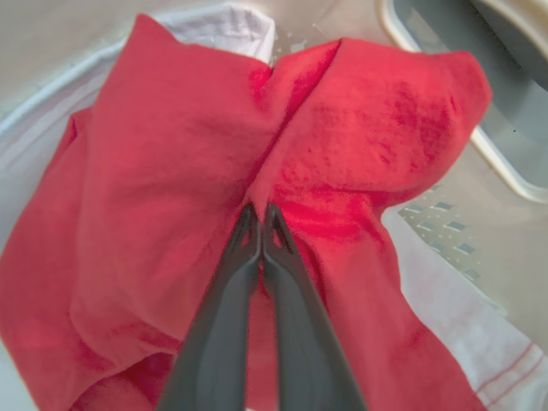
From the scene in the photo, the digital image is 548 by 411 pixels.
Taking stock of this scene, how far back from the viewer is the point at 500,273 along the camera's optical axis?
316 mm

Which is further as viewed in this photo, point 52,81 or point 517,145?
point 517,145

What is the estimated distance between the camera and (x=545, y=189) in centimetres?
36.5

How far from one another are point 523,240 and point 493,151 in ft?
0.357

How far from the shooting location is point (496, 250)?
318mm

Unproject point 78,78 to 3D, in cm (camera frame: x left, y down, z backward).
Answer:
(6.5, -4.2, -8.4)

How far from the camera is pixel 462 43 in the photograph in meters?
0.312

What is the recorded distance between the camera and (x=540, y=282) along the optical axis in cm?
32.0

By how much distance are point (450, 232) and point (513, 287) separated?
4.10 inches

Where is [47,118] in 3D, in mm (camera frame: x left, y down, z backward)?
(76, -29, -85)

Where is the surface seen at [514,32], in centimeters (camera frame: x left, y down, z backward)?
(-22.4, -16.1, -25.6)

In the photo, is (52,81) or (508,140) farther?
(508,140)

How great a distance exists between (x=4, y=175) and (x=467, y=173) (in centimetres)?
37.8

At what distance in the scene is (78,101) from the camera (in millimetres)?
91

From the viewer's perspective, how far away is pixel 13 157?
82mm

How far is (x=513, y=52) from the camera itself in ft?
0.910

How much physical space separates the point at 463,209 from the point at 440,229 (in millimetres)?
41

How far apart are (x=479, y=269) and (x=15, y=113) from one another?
1.275 feet

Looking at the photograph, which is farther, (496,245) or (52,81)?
(496,245)

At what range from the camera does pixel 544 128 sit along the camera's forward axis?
1.214 ft
